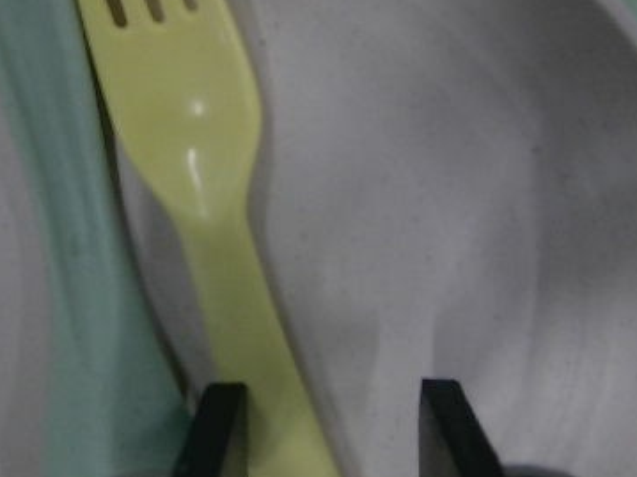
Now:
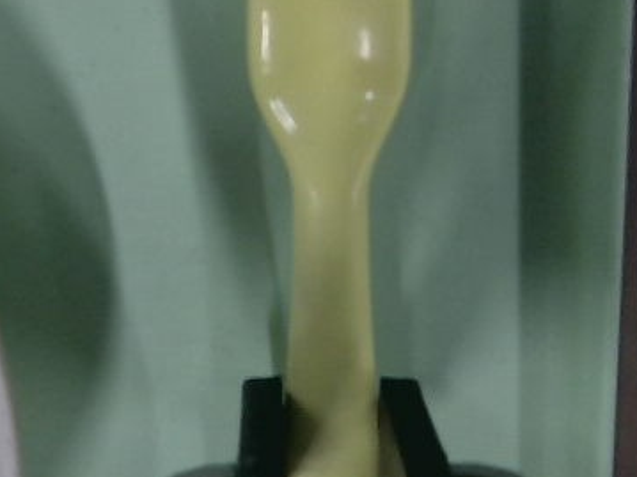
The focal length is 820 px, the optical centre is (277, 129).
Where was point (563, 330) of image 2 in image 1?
out of view
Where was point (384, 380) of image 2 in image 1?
on the gripper
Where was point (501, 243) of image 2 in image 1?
out of view
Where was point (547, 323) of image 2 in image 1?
out of view
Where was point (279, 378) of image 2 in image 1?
on the gripper
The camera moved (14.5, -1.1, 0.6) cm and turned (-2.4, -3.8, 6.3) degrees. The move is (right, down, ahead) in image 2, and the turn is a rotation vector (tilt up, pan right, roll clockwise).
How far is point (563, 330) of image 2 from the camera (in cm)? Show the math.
In image 1: out of view, so can't triangulate
Depth ≈ 15.9 cm
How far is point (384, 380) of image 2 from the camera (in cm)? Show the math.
In image 1: it moves with the camera, so can't triangulate
Depth ≈ 15.6 cm
